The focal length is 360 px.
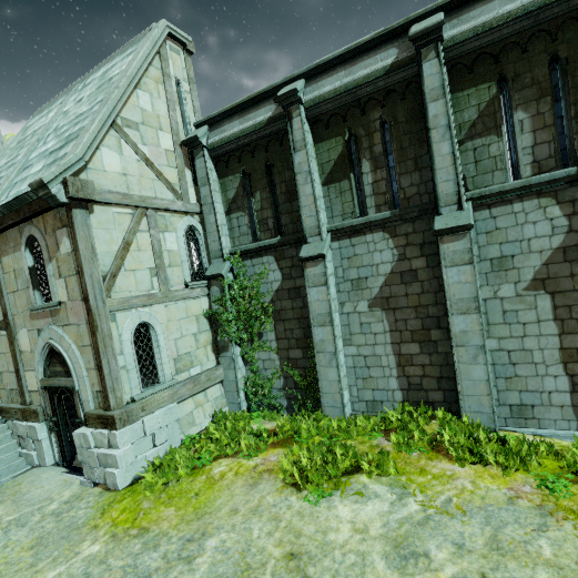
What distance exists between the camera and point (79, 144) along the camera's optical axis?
29.5 feet

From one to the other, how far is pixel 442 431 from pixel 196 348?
7.52m

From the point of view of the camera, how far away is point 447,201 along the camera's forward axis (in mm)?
8565

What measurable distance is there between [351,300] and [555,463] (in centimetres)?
573

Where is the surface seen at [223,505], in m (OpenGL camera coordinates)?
(-1.34, -4.48, -7.22)

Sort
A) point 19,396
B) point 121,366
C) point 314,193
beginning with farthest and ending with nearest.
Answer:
point 19,396 > point 314,193 > point 121,366

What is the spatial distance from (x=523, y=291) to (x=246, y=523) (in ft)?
25.4

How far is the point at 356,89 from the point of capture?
954 centimetres

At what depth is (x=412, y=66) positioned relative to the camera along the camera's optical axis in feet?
29.0

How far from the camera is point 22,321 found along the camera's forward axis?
10.6 m

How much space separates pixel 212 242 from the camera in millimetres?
12291

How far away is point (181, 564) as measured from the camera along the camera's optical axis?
593 cm

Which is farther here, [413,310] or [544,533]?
[413,310]

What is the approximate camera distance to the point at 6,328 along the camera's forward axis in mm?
10960

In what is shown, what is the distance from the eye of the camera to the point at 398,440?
7.75 meters

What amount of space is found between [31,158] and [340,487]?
13.3 m

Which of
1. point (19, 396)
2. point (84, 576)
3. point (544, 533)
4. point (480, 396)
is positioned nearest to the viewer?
point (544, 533)

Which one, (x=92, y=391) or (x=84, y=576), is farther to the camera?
(x=92, y=391)

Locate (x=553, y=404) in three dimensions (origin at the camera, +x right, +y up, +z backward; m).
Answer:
(5.95, -2.60, -7.83)

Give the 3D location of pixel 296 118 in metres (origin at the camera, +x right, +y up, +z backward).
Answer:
(0.23, 4.85, -10.25)

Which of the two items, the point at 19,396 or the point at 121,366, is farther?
the point at 19,396

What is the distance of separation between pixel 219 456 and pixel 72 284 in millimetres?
5749

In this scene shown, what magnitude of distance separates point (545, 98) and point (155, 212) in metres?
10.3
